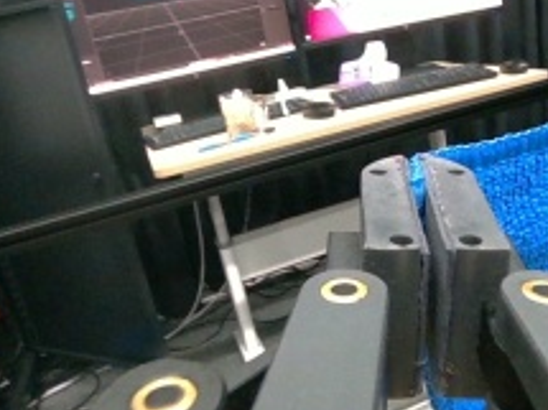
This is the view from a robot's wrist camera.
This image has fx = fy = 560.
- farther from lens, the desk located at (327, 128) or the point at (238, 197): point at (238, 197)
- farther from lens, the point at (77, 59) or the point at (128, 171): point at (128, 171)
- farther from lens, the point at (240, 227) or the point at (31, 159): point at (240, 227)
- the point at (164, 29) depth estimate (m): 1.4
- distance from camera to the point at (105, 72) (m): 1.4
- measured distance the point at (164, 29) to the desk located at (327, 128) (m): 0.5
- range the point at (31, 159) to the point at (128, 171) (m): 0.4
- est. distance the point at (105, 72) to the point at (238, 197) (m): 0.7
